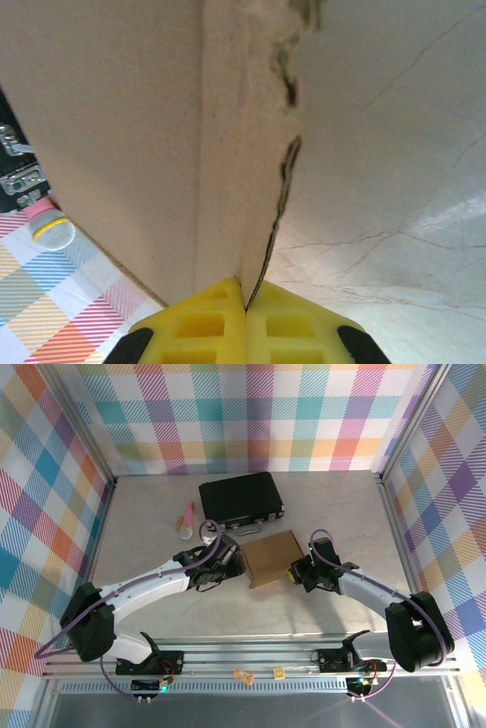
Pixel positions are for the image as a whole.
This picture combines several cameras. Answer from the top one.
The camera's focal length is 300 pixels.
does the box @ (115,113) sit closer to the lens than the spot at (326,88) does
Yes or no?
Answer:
no
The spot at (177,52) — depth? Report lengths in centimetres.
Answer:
11.1 centimetres
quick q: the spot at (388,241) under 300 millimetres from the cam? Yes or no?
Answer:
yes
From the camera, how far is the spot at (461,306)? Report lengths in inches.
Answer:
4.2 inches
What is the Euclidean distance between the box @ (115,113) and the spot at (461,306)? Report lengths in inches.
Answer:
6.6 inches
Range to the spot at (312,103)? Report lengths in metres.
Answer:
0.099 metres
